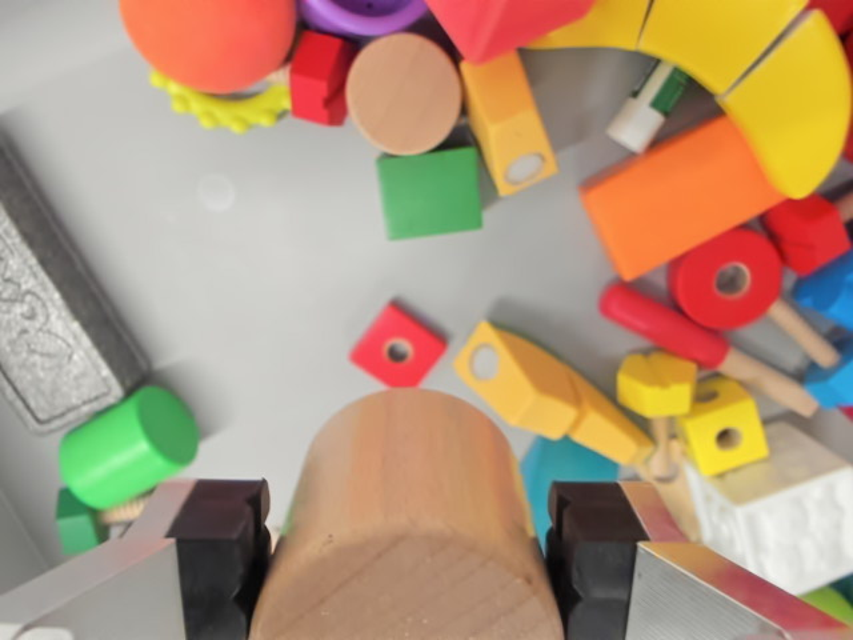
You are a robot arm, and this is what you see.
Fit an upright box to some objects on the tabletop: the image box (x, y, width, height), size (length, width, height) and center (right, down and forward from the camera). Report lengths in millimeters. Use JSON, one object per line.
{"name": "green cylinder block", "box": [60, 387, 139, 122], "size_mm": [50, 39, 40], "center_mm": [-137, 57, 324]}

